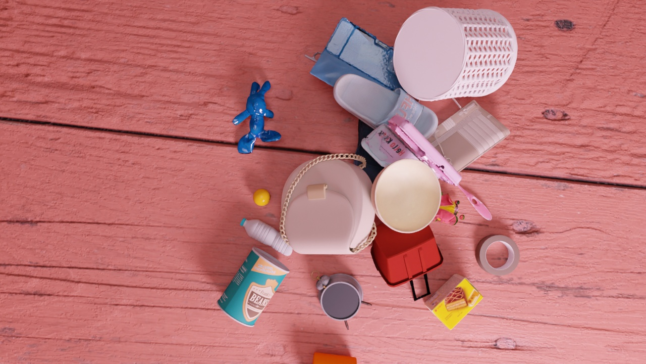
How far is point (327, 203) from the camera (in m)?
0.97
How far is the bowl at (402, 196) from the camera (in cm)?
96.2
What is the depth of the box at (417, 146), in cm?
99.5
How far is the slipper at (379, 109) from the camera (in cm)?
101.2
